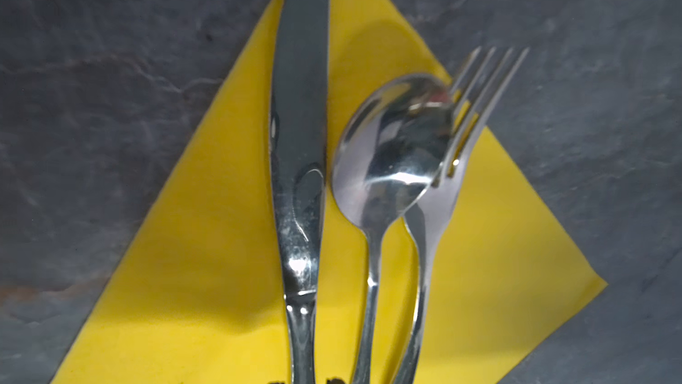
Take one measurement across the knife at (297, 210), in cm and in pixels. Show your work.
Real size ≈ 1.5 cm
Endpoints: (273, 210), (323, 211)
Apparent size = sqrt((323 - 273)^2 + (211 - 210)^2) = 50 px
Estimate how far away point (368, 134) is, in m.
0.078
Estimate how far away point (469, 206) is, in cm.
11.4
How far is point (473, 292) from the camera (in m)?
0.136
